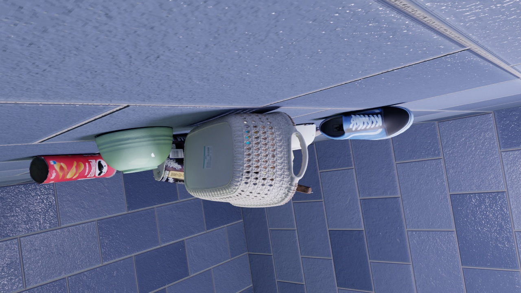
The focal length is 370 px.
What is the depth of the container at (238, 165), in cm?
72.5
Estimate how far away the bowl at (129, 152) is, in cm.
74.2
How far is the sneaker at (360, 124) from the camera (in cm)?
98.0
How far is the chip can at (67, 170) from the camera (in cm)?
99.9
